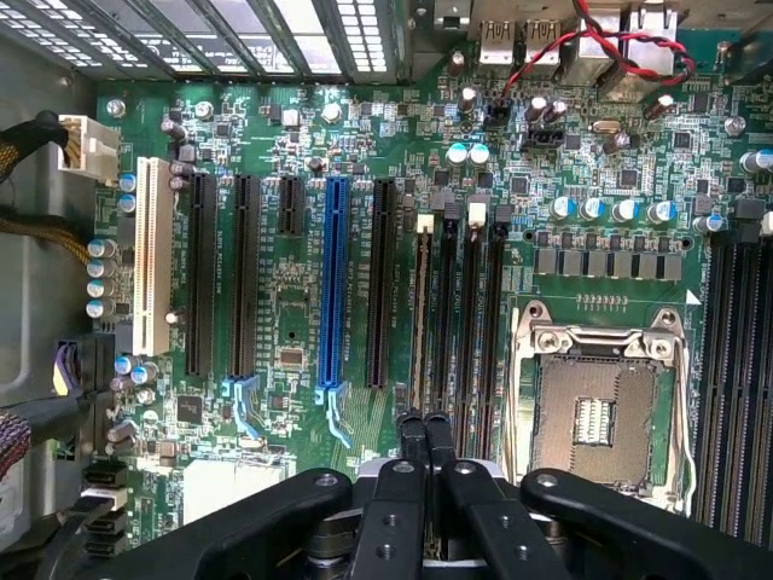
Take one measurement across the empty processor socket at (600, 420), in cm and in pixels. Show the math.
Real size ~ 4.7 cm
Endpoints: (539, 414), (650, 425)
Apparent size = sqrt((650 - 539)**2 + (425 - 414)**2) = 112 px
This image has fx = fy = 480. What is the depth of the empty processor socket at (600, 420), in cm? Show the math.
Distance from the camera = focal length * real size / apparent size = 480 * 4.7 / 112 = 20.1 cm
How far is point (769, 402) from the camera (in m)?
0.198
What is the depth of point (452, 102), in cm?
20.6
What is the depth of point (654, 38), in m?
0.169
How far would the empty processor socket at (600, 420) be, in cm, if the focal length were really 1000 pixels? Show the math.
Distance from the camera = focal length * real size / apparent size = 1000 * 4.7 / 112 = 42.0 cm
